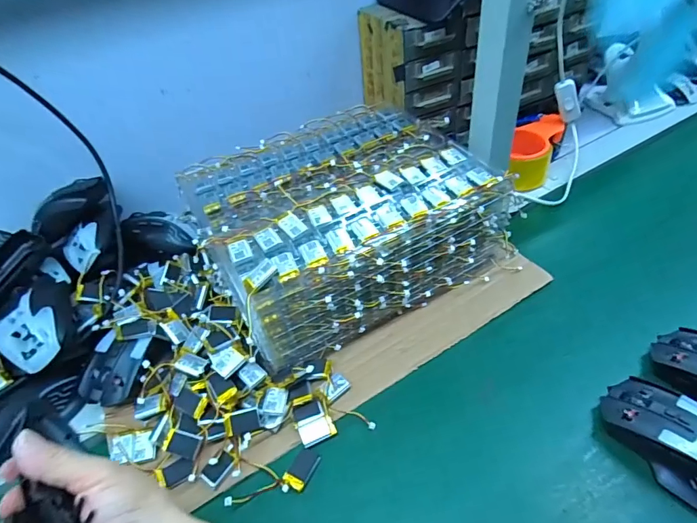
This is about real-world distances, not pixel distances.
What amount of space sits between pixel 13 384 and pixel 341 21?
60.4 centimetres

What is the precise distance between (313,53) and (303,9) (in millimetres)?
56

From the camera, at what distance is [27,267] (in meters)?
0.490

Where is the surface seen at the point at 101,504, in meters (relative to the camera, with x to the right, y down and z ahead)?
(-0.138, 0.136, 0.236)

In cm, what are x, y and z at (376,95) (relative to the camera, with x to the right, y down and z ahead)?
(4.4, -25.9, 65.7)

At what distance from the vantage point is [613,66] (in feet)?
2.426

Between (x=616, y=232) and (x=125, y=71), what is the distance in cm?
65.5

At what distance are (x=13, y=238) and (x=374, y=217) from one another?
1.425 feet

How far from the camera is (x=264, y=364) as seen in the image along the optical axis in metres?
0.414

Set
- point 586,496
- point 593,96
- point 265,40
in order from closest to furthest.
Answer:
1. point 586,496
2. point 265,40
3. point 593,96

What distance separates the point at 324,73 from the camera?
62.8 cm

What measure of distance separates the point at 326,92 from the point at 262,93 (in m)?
0.096

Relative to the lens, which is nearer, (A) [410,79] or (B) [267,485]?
(B) [267,485]

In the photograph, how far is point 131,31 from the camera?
0.504 m

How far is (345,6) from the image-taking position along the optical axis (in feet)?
1.992

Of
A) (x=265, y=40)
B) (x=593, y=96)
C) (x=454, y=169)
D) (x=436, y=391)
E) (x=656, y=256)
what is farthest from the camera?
(x=593, y=96)

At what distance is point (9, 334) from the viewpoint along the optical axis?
0.407 m

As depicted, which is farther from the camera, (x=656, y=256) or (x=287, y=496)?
(x=656, y=256)

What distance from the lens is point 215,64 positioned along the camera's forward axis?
1.864 ft

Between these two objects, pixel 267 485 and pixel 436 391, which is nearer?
pixel 267 485

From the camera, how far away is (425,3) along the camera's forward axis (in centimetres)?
59.5

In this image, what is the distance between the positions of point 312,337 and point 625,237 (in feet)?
1.409

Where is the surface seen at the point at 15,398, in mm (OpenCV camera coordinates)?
(-335, 138, 424)
